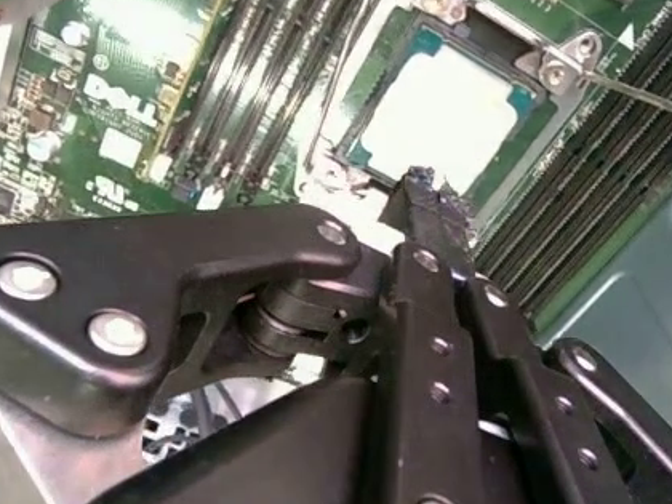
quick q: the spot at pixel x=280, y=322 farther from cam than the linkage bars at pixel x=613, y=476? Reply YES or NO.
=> YES
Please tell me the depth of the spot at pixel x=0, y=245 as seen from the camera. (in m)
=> 0.074 m
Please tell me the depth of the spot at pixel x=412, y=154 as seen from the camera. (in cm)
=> 22.2 cm
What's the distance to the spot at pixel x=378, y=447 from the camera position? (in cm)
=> 7.1 cm
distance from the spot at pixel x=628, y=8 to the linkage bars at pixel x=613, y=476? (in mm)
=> 167 mm
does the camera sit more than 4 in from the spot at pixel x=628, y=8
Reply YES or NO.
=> YES
